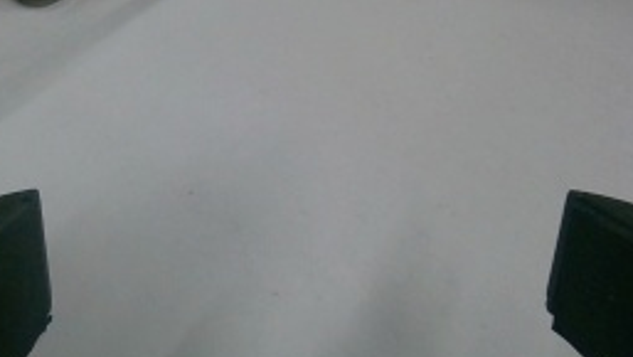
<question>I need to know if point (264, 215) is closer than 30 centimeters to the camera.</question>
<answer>yes</answer>
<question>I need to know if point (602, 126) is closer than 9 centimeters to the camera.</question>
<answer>no</answer>
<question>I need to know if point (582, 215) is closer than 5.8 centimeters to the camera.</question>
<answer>no</answer>
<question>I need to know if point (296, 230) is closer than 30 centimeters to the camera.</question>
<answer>yes</answer>
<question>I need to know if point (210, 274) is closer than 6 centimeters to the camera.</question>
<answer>no</answer>
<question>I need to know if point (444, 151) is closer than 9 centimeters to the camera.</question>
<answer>no</answer>
